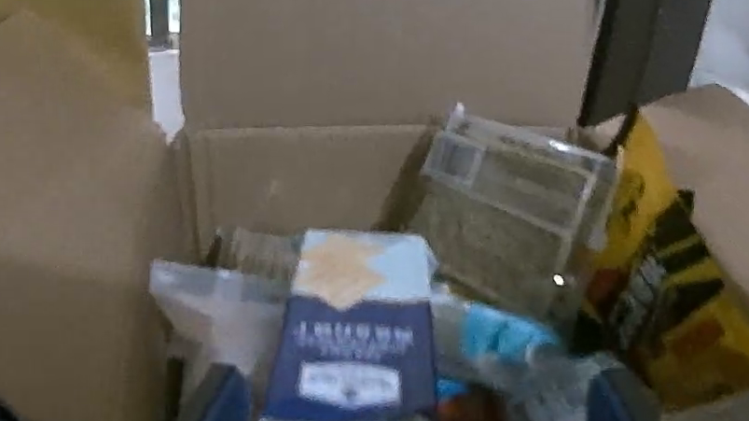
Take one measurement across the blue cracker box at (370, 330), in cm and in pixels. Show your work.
True size ≈ 4.9 cm
Endpoints: (284, 326), (432, 333)
Apparent size = sqrt((432 - 284)^2 + (333 - 326)^2) = 148 px
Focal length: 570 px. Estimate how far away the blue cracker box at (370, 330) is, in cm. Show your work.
Depth = focal length * true size / apparent size = 570 * 4.9 / 148 = 18.9 cm
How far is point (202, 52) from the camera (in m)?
0.298
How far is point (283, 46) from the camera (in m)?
0.310
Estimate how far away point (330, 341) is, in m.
0.179
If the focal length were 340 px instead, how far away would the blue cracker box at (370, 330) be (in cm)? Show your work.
Depth = focal length * true size / apparent size = 340 * 4.9 / 148 = 11.3 cm
